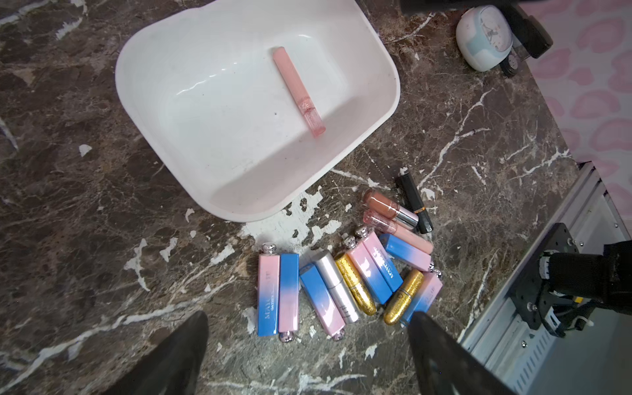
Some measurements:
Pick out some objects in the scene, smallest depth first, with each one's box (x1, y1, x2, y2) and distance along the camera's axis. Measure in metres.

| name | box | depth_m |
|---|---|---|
| pink lip gloss tube | [278, 253, 299, 343] | 0.215 |
| pink lip gloss tube | [257, 243, 280, 336] | 0.217 |
| pink lip gloss tube | [300, 263, 345, 341] | 0.230 |
| white plastic basin | [116, 0, 400, 222] | 0.234 |
| silver lipstick tube | [313, 250, 360, 324] | 0.237 |
| gold glitter lipstick | [334, 252, 377, 316] | 0.249 |
| pink lip gloss tube | [343, 236, 393, 305] | 0.253 |
| pink lip gloss tube | [273, 47, 326, 137] | 0.255 |
| pink lip gloss tube | [355, 225, 404, 293] | 0.262 |
| gold glitter lipstick | [384, 269, 424, 325] | 0.265 |
| pink lip gloss tube | [363, 210, 434, 254] | 0.274 |
| pink lip gloss tube | [379, 234, 432, 272] | 0.281 |
| pink lip gloss tube | [400, 272, 442, 326] | 0.282 |
| white round clock | [456, 6, 513, 71] | 0.366 |

